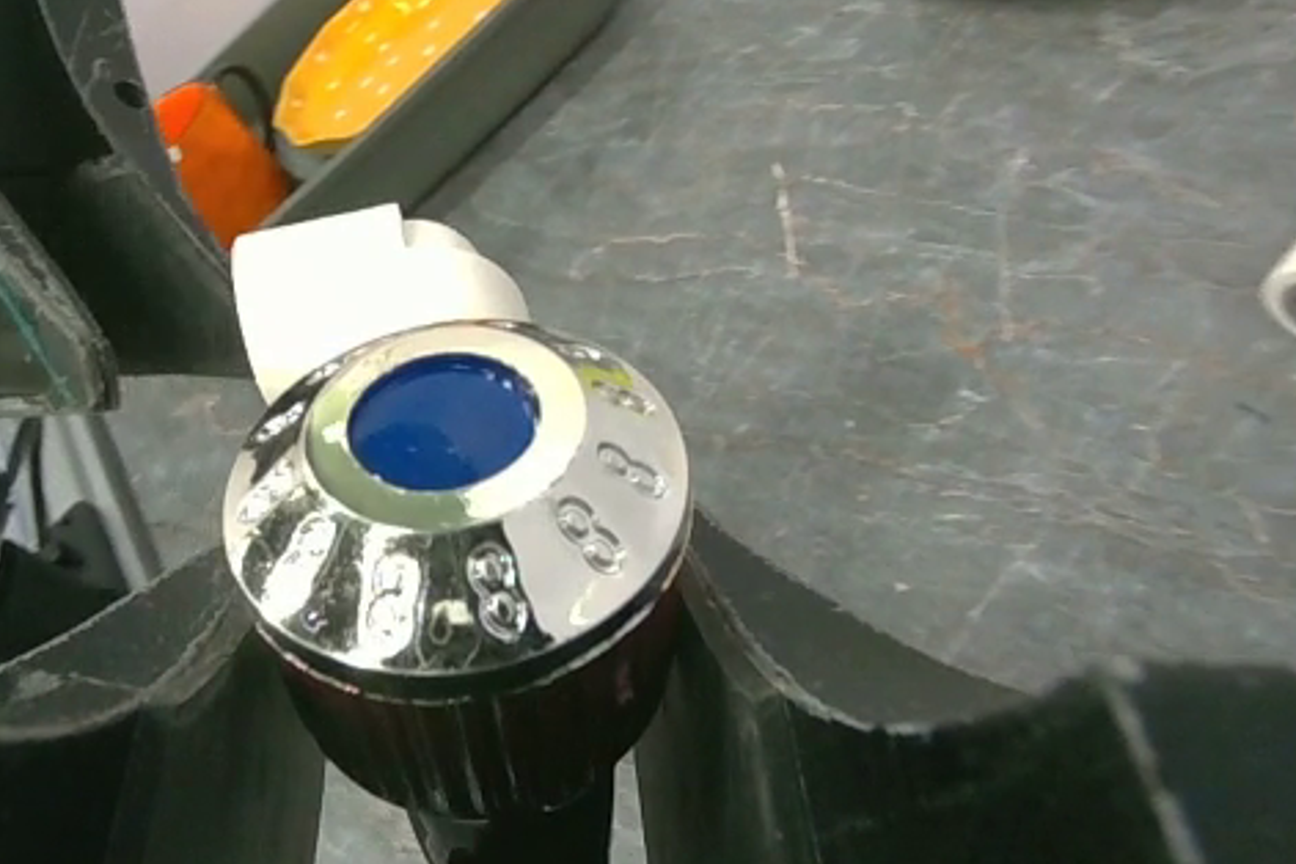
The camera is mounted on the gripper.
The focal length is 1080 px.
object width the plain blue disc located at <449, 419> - 1.6 centimetres
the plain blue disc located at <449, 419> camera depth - 9.0 centimetres
